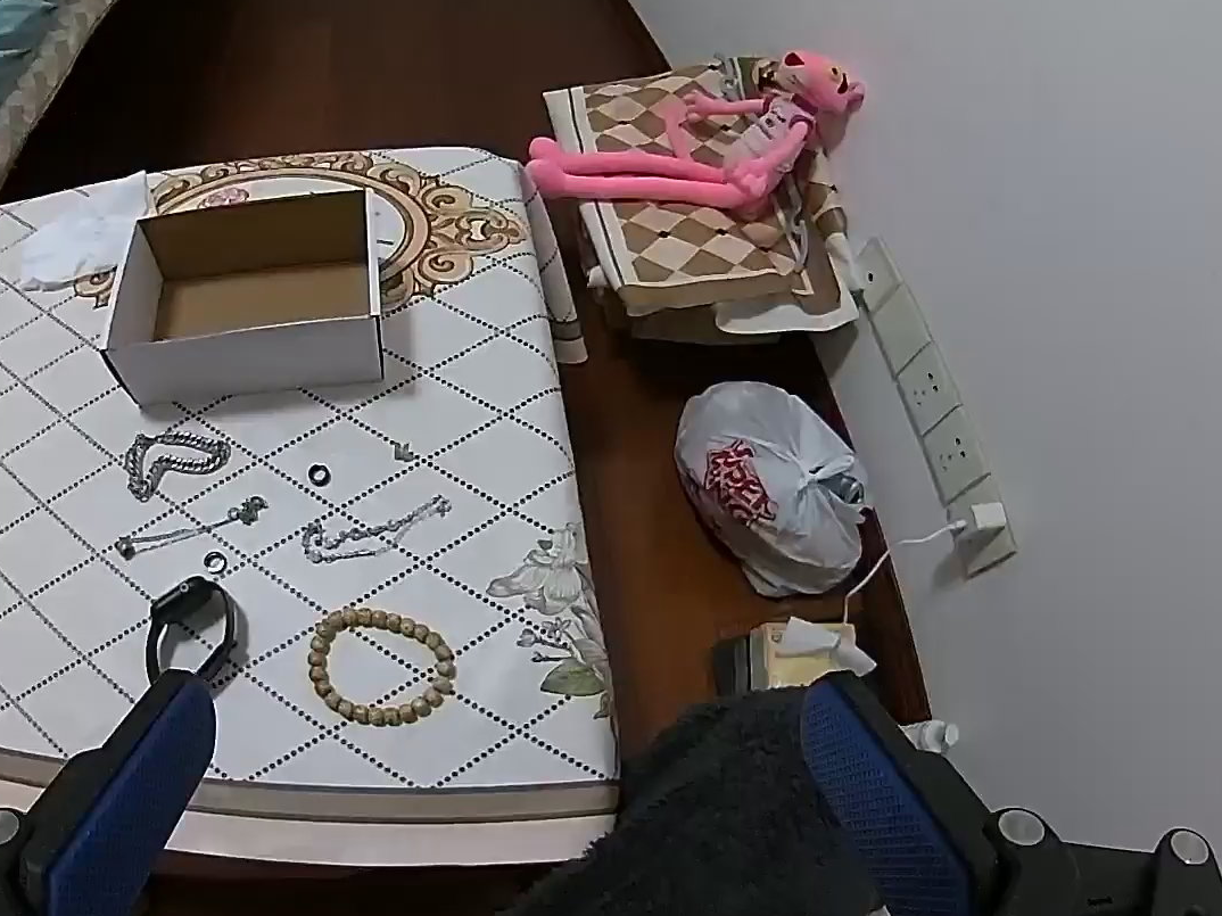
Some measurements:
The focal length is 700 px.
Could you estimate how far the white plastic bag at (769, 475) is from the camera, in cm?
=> I'd estimate 77.2 cm.
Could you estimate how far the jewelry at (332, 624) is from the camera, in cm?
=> I'd estimate 39.1 cm.
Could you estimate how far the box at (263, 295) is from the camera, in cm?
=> I'd estimate 49.4 cm.
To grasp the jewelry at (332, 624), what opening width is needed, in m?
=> Somewhere near 0.084 m.
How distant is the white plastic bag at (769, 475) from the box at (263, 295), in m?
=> Roughly 0.576 m in a straight line.
